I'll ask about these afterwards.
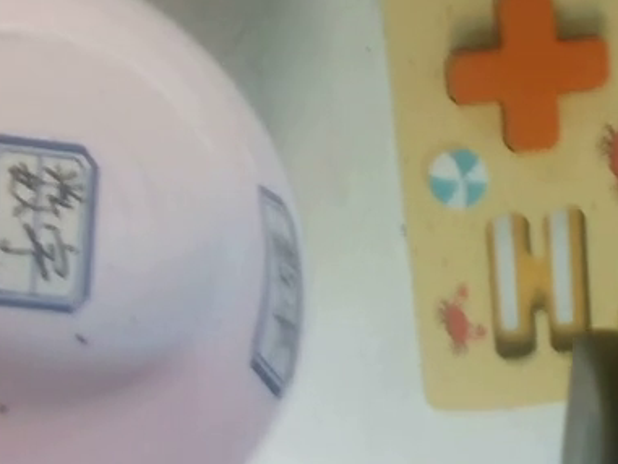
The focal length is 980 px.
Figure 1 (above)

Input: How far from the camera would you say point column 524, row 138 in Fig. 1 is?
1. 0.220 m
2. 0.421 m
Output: 1
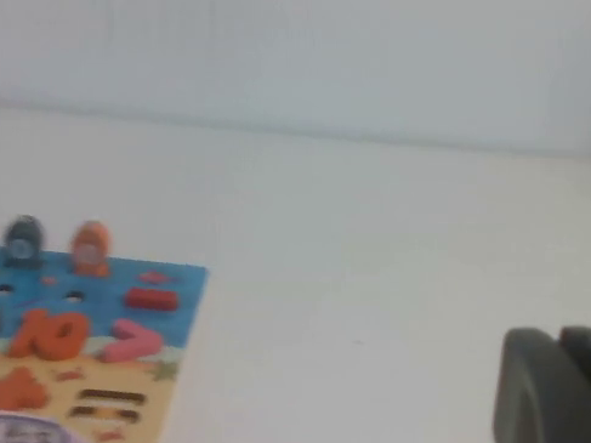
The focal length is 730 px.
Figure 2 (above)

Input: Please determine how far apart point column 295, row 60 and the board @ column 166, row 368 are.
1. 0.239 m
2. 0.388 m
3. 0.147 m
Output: 2
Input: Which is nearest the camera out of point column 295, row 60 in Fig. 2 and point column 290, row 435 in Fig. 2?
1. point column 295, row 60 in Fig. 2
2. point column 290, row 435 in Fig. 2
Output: 2
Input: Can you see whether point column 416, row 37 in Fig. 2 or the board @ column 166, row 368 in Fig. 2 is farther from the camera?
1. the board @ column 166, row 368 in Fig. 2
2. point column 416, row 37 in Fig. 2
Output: 2
